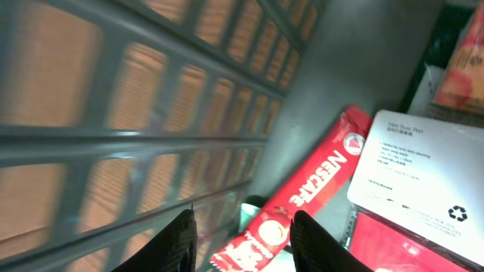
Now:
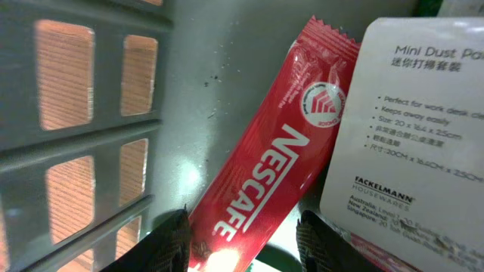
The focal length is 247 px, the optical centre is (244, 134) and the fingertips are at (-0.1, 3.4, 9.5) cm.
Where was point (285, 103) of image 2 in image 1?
[336, 140]
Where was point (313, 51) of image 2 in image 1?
[351, 119]
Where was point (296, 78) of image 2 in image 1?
[342, 130]
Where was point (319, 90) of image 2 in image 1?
[353, 136]
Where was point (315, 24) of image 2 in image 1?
[354, 107]
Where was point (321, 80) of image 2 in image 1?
[354, 132]
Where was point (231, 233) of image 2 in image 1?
[301, 202]
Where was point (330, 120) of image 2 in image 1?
[357, 151]
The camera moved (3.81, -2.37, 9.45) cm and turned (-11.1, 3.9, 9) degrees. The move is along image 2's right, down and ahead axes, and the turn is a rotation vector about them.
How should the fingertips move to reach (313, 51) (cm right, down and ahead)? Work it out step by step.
Same point in image 1: (351, 119)
Lens distortion: small, but the point shifts too little to triangulate reliably
Estimated depth: about 7.6 cm
Right of the camera = (x - centre x) * depth / focal length = (313 - 244) * 7.6 / 247 = 2.1 cm
Down from the camera = (y - centre y) * depth / focal length = (51 - 134) * 7.6 / 247 = -2.6 cm
From the fingertips = (right, down, depth) - fingertips = (2.1, -2.6, 7.6) - (-0.1, 3.4, 9.5) = (2.2, -6.0, -1.9) cm
Would the fingertips close on that exact spot? no
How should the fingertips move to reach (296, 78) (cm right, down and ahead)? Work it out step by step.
Same point in image 1: (342, 130)
Lens distortion: small, but the point shifts too little to triangulate reliably
Estimated depth: about 7.7 cm
Right of the camera = (x - centre x) * depth / focal length = (296 - 244) * 7.7 / 247 = 1.6 cm
Down from the camera = (y - centre y) * depth / focal length = (78 - 134) * 7.7 / 247 = -1.7 cm
From the fingertips = (right, down, depth) - fingertips = (1.6, -1.7, 7.7) - (-0.1, 3.4, 9.5) = (1.7, -5.1, -1.8) cm
Would the fingertips close on that exact spot? no
